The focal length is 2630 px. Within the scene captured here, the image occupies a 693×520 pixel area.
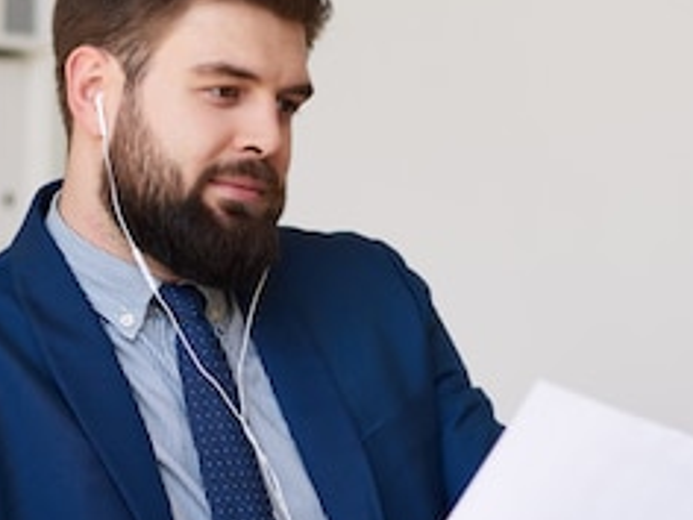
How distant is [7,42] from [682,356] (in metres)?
1.39

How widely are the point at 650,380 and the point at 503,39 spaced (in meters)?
0.68

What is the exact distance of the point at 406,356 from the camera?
233 centimetres

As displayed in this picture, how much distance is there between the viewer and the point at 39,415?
200 centimetres

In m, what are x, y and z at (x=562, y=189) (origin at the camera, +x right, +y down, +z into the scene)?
(0.39, -0.13, 4.74)

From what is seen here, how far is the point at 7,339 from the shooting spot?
2053 millimetres

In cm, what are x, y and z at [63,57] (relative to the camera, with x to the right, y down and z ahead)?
(-25, -18, 230)

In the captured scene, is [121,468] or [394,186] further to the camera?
[394,186]

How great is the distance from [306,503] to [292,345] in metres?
0.14

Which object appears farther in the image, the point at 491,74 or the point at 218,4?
the point at 491,74

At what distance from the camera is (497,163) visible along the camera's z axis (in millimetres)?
4807

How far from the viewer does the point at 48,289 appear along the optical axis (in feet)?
6.90

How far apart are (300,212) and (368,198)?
15cm

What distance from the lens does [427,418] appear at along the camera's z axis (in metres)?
2.33

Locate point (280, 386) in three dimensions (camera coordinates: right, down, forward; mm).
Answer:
(-56, 107, 2231)

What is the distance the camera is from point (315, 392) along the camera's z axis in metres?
2.24

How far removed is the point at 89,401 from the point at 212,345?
19 centimetres

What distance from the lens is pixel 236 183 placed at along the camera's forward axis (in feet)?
7.14

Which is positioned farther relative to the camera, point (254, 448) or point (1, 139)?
point (1, 139)

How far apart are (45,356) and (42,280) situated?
87mm

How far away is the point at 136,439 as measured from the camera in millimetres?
2035
